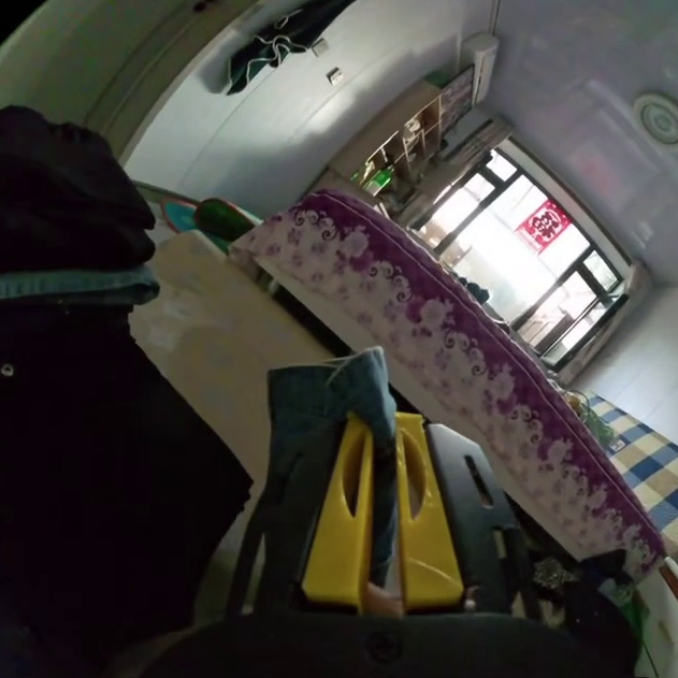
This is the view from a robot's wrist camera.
purple floral mattress pixel: (456, 336)
